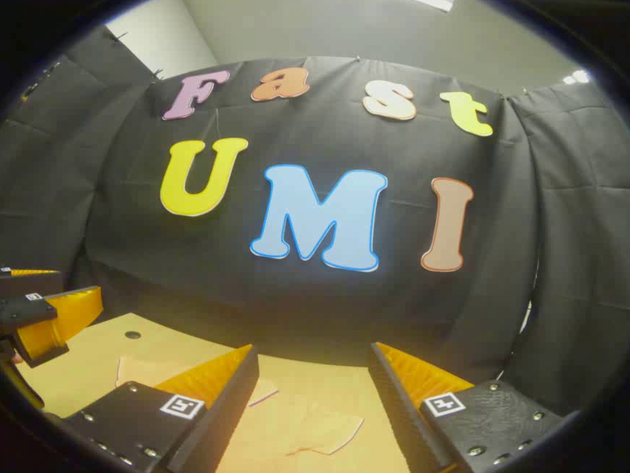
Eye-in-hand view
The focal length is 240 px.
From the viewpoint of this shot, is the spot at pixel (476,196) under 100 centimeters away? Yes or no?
yes

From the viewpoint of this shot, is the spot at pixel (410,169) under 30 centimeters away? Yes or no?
no

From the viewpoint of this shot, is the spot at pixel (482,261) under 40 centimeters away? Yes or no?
no

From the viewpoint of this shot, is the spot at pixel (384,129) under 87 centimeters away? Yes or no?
yes

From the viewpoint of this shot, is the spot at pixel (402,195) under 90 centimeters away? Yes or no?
yes

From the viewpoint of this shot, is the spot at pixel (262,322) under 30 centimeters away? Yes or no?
no

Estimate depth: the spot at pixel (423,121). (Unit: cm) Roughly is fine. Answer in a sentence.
The scene depth at the spot at pixel (423,121) is 62 centimeters.

